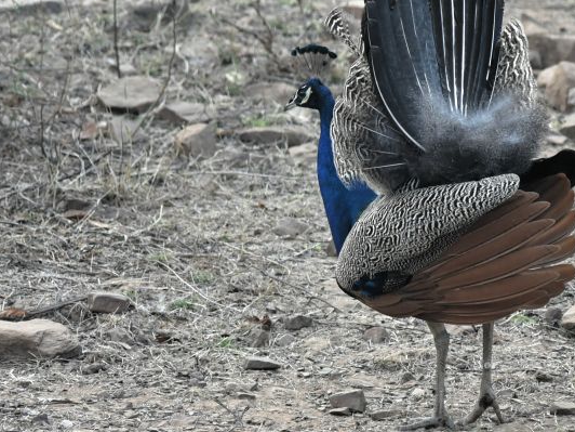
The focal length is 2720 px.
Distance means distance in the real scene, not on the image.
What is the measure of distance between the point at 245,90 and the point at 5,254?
3584mm

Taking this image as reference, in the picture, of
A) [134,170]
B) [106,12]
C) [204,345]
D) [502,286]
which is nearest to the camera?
[502,286]

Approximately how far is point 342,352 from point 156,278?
1.21 metres

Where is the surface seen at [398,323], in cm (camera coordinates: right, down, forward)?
(42, 40, 1028)

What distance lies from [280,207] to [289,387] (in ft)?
9.78

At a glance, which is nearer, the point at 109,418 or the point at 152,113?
the point at 109,418

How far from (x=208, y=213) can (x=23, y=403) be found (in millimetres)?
3230

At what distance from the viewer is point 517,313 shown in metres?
10.2

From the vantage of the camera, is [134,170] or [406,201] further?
[134,170]

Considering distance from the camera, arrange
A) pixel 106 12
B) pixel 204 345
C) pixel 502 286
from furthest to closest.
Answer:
pixel 106 12, pixel 204 345, pixel 502 286

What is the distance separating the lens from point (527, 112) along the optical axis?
9.06 metres

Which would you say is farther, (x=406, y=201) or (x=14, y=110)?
(x=14, y=110)

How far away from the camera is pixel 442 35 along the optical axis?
9.09 metres

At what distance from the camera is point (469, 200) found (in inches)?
325

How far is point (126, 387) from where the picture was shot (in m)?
9.18

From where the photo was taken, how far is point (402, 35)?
9.00m

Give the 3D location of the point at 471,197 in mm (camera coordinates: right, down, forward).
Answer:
(561, -56, 8266)

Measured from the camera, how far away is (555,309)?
1020 centimetres

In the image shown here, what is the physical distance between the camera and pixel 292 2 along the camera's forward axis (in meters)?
16.0

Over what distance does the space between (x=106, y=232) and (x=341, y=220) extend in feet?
7.69

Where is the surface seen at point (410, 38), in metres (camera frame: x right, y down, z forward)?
(0.41, -0.59, 9.00)

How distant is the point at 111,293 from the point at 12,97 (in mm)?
3293

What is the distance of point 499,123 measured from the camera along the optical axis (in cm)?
888
